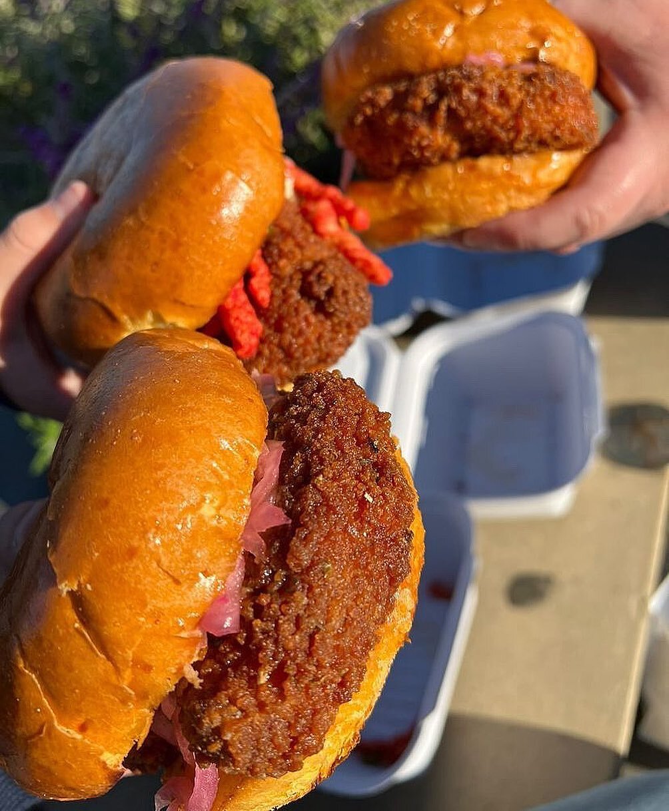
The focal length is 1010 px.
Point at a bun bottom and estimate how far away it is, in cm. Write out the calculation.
Location: (459, 194)
Edges: (371, 216), (582, 159)
Span in pixels = sqrt((582 - 371)^2 + (216 - 159)^2) = 219 px
Physical span: about 9.0 cm
Distance from the camera = focal length * physical span / span in pixels = 1010 * 9.0 / 219 = 41.5 cm
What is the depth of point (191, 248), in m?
0.364
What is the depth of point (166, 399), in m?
0.312
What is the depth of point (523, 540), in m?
0.537
